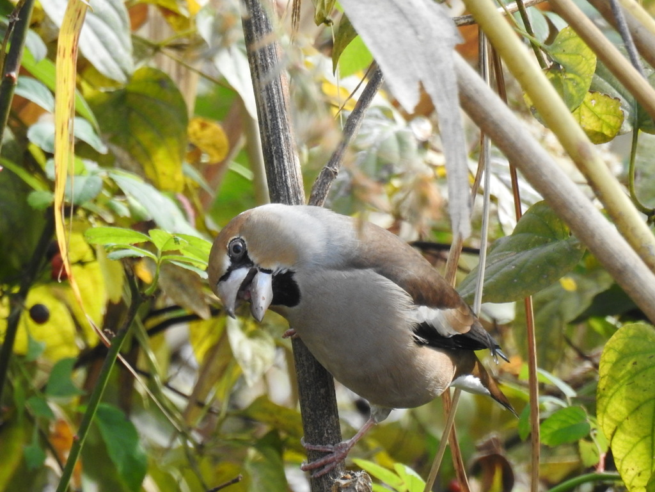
**the depth at the hawfinch near (353, 306)? In centimeters, please. Number only.**
49.4

**Distance of the green leaf near (526, 257) from the lens? In centimeters, please. Number only.**
41.5

